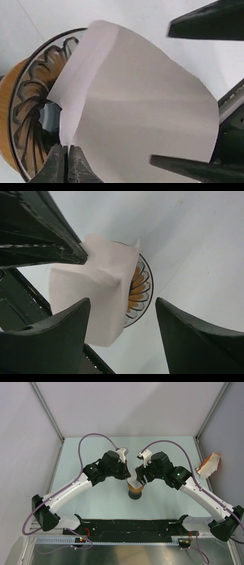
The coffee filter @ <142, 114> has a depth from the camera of 0.17 m.
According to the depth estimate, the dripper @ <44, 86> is 0.19 m from the camera.
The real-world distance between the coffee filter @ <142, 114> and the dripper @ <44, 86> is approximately 0.06 m.
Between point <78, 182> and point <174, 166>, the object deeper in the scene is point <174, 166>.
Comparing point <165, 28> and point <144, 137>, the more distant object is point <165, 28>.
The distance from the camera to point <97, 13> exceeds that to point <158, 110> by 0.25 m.
